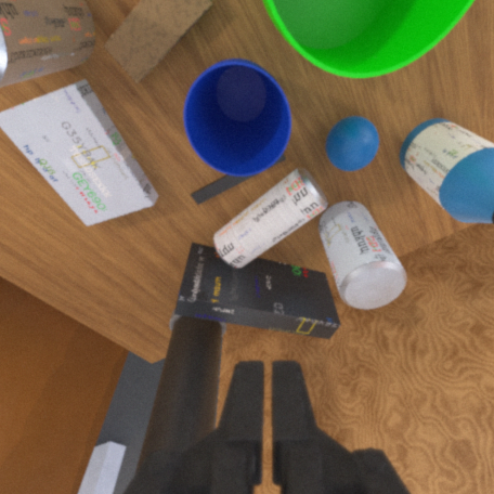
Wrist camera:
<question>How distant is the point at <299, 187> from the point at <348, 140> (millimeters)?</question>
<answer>62</answer>
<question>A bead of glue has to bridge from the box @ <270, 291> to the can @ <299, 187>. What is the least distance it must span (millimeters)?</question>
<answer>7</answer>
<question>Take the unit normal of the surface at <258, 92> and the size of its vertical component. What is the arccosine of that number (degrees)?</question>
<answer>0</answer>
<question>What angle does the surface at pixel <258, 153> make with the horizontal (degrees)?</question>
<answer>86</answer>
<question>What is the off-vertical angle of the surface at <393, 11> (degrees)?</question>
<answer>3</answer>
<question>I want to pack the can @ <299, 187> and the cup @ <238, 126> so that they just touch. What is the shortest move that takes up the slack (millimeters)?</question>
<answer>55</answer>
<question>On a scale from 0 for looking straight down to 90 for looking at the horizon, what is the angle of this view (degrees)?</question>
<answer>37</answer>
